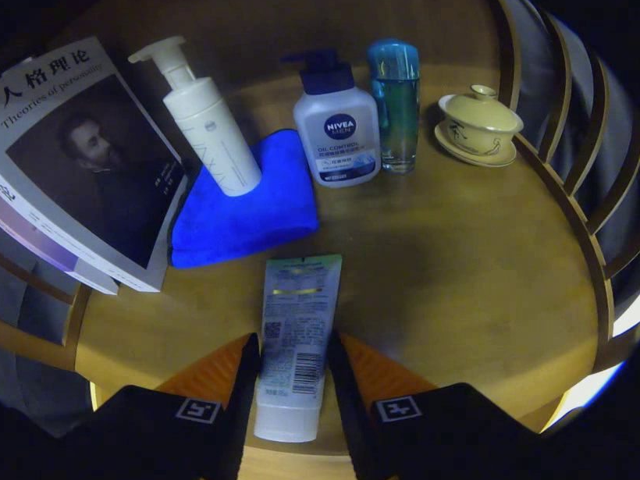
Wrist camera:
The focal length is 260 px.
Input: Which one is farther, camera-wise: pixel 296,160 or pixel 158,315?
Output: Pixel 296,160.
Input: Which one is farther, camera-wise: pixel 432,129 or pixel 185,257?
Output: Pixel 432,129.
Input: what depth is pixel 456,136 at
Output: 7.3 inches.
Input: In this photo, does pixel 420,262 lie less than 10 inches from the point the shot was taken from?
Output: Yes.
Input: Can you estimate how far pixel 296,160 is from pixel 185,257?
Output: 5.8 inches.
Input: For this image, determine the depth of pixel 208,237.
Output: 7.7 inches.
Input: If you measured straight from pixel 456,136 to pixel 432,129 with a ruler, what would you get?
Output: 2.9 inches.
